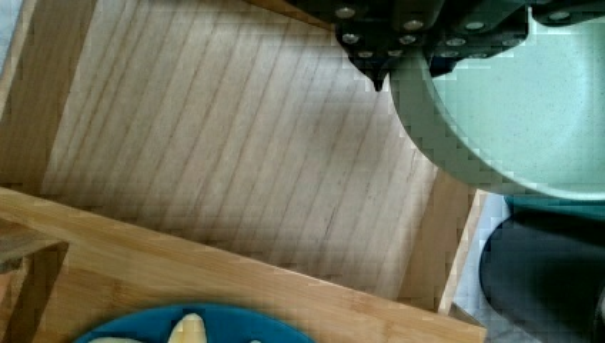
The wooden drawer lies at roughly 0.39 metres from the camera.
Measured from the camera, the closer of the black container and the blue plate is the blue plate.
